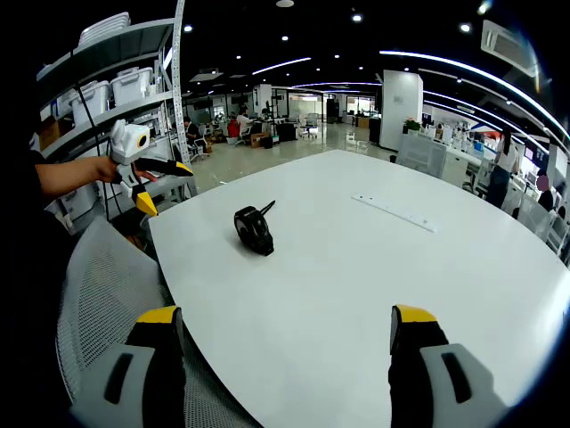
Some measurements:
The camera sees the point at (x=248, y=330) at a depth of 25.1 cm.
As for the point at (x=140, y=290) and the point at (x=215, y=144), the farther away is the point at (x=215, y=144).
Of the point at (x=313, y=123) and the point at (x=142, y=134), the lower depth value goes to the point at (x=142, y=134).
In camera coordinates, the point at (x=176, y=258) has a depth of 38.6 cm.
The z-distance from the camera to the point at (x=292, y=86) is 528.9 cm.
